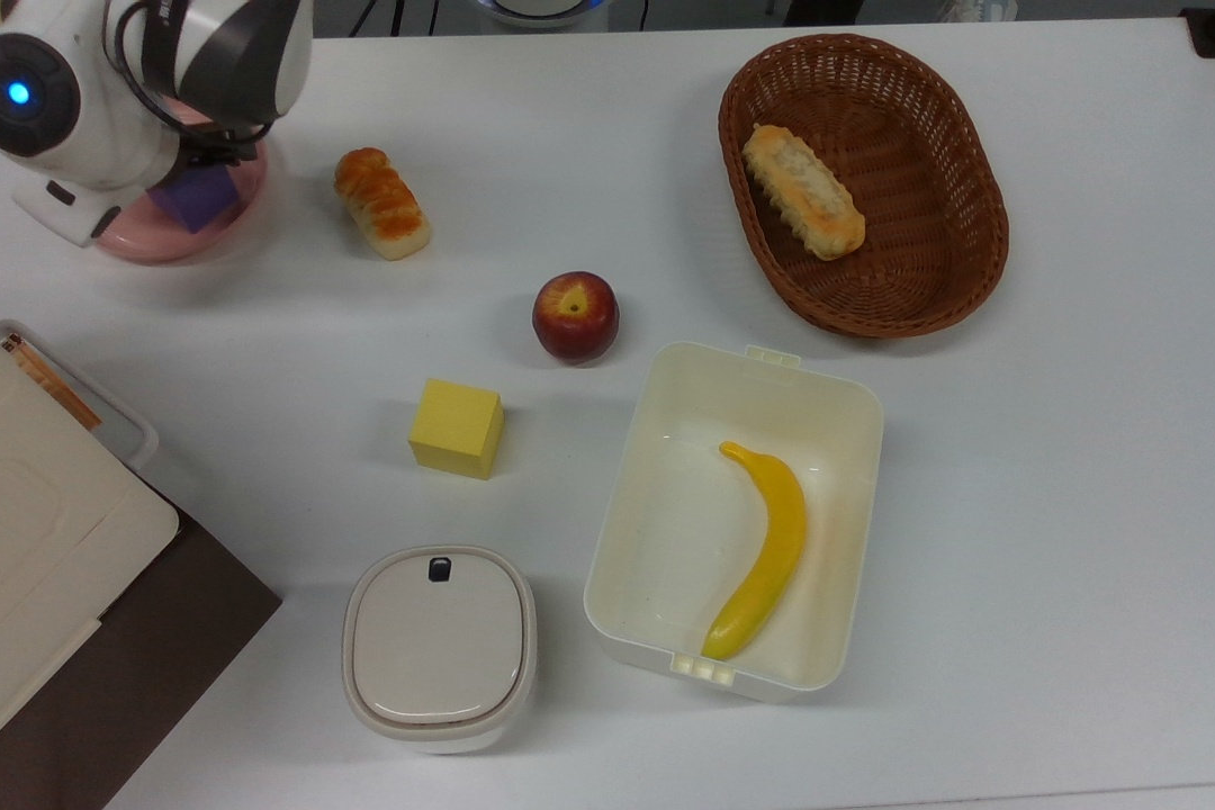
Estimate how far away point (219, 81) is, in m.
0.651
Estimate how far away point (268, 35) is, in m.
0.647
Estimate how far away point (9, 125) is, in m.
0.604
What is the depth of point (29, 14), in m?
0.605
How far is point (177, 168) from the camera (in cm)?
81.0
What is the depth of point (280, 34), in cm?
65.2
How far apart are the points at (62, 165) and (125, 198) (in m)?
0.122
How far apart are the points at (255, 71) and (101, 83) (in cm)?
9.2
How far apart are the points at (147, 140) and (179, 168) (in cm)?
10.4
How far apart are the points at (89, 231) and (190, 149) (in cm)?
11.8
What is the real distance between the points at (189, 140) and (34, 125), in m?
0.227
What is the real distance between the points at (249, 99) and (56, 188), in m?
0.194
